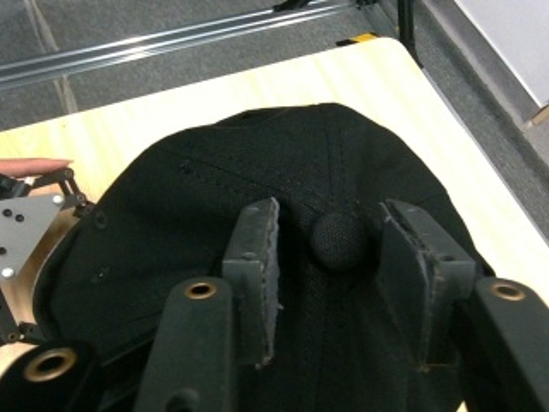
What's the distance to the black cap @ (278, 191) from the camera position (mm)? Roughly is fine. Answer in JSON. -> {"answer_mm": 118}
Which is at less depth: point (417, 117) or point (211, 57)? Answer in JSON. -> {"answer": "point (417, 117)"}
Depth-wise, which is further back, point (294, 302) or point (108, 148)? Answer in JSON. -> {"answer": "point (108, 148)"}
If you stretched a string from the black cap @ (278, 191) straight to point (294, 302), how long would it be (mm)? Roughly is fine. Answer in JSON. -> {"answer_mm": 35}
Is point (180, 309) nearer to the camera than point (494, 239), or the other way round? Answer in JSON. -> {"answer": "point (180, 309)"}
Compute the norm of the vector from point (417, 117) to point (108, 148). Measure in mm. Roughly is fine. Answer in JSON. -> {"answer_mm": 360}
